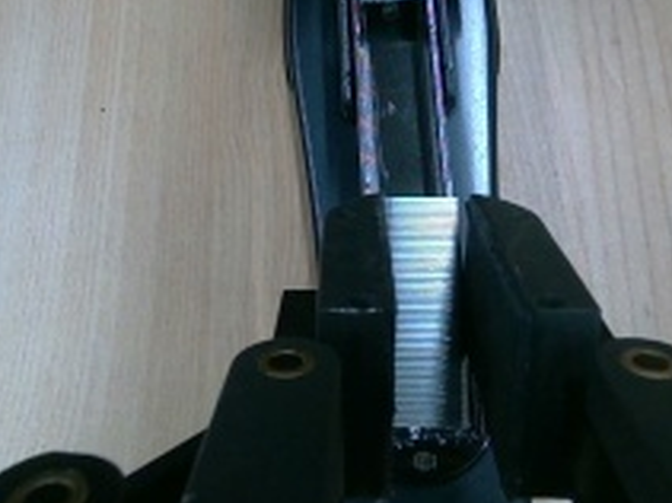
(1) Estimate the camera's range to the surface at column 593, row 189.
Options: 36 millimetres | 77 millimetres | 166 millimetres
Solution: 166 millimetres
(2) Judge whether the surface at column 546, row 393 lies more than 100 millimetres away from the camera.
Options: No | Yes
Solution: No
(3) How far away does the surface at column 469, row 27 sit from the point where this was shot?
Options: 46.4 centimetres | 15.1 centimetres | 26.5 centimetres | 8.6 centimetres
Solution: 15.1 centimetres
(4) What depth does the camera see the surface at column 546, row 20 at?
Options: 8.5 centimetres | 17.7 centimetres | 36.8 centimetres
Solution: 17.7 centimetres
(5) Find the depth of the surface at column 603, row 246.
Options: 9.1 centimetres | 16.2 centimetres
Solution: 16.2 centimetres
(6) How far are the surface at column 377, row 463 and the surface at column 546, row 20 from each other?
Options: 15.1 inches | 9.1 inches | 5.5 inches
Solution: 5.5 inches
